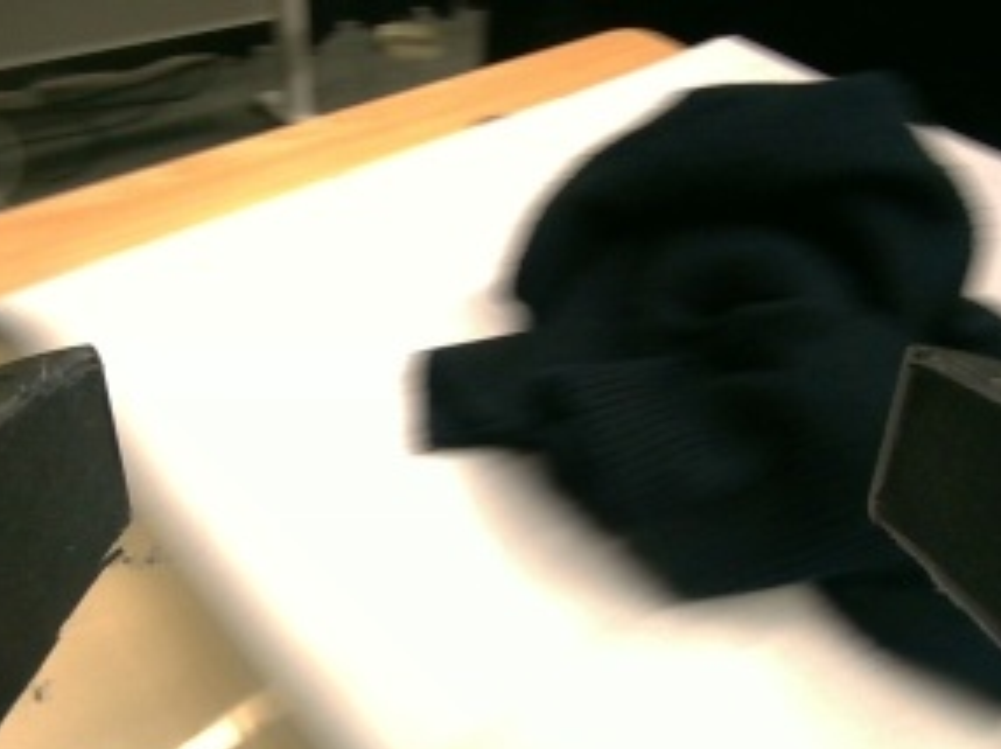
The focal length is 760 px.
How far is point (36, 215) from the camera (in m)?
0.42
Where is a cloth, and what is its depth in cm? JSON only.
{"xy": [750, 369], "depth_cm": 24.9}
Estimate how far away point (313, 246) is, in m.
0.40
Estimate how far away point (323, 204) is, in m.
0.42
